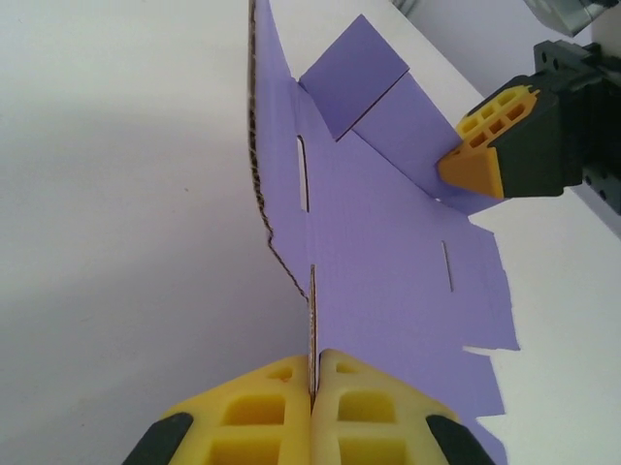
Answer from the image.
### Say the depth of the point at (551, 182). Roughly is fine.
Estimated at 22 centimeters.

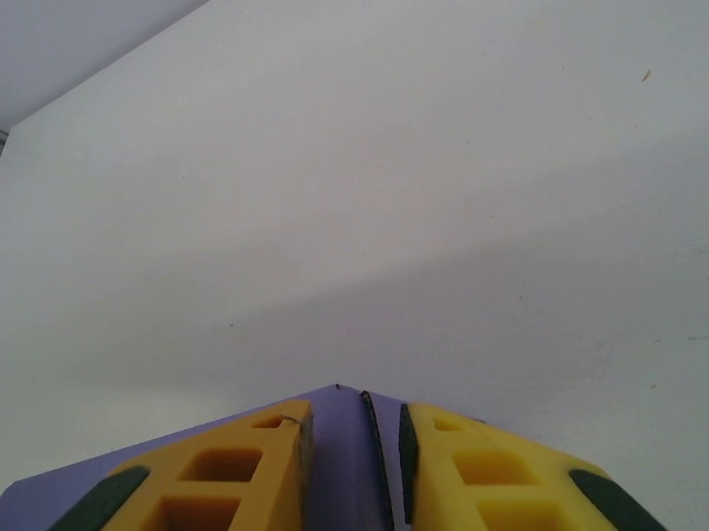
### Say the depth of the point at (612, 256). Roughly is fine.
Estimated at 18 centimeters.

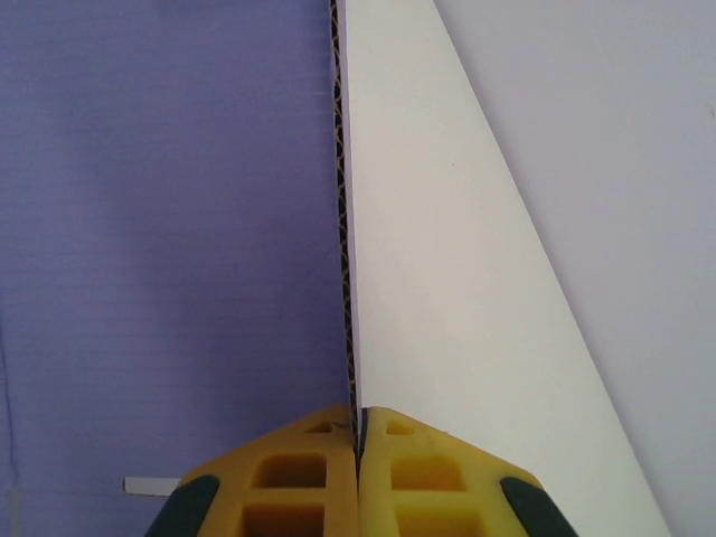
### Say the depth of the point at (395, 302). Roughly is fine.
Estimated at 29 centimeters.

